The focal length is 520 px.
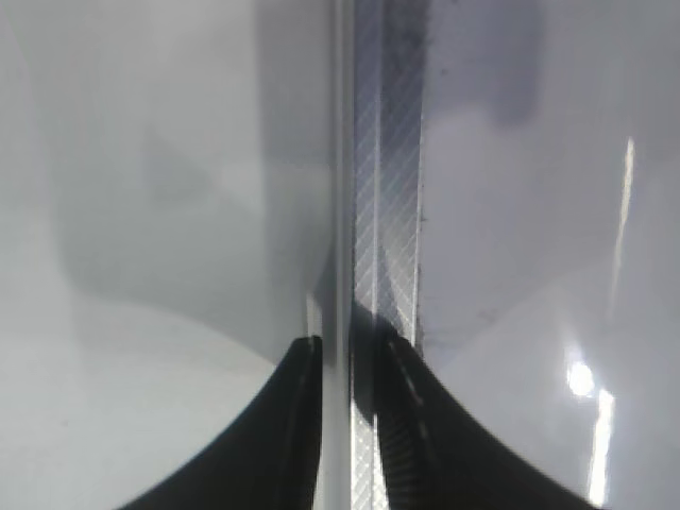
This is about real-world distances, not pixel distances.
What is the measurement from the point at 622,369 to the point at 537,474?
0.272 ft

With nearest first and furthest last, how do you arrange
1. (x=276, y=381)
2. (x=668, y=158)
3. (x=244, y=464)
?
(x=244, y=464) < (x=276, y=381) < (x=668, y=158)

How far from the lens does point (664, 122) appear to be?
0.382ft

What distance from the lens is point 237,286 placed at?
0.110 metres

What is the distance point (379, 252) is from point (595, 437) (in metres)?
0.082

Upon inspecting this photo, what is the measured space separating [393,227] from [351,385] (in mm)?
38

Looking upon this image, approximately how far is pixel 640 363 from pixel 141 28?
0.139 meters

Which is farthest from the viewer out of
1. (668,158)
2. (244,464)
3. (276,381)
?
(668,158)

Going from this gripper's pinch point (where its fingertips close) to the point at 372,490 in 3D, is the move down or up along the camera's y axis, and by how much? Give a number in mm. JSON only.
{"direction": "down", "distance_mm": 28}

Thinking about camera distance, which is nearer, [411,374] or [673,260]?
[411,374]

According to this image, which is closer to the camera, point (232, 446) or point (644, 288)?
point (232, 446)

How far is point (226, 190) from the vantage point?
0.103 m

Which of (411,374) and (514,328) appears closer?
(411,374)

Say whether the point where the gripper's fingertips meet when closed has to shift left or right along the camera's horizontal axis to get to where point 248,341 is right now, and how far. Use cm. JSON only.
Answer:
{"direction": "left", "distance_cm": 2.2}

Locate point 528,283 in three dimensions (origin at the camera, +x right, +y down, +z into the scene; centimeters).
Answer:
(4.4, 1.1, 12.3)

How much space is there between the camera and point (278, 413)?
8.4cm

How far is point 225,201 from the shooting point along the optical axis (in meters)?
0.103

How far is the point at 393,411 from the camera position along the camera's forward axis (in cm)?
9.6

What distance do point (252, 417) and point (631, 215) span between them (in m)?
0.096

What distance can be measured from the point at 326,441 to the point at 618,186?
0.089 meters

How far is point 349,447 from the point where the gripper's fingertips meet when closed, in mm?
17

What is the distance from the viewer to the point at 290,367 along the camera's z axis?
0.328ft

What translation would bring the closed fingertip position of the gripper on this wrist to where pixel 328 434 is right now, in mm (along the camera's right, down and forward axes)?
(-5, 15, 4)

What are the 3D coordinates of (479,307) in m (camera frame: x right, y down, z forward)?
(0.033, 0.016, 0.122)

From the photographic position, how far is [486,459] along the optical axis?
72 millimetres

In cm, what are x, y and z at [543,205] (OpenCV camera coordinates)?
(4.5, -0.7, 11.7)

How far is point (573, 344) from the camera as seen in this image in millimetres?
130
